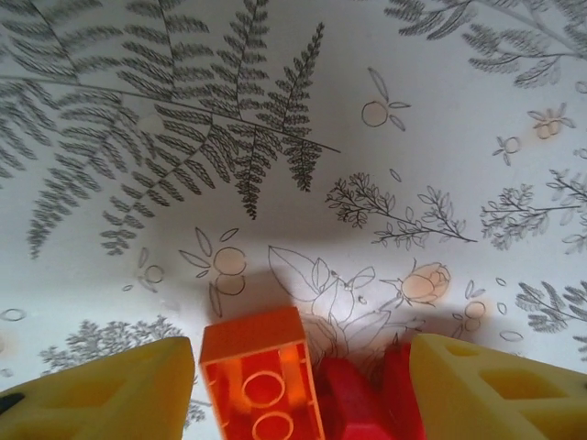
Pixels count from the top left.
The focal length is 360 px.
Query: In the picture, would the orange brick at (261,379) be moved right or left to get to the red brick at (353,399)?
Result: Right.
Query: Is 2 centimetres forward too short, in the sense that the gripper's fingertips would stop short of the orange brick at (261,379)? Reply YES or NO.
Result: NO.
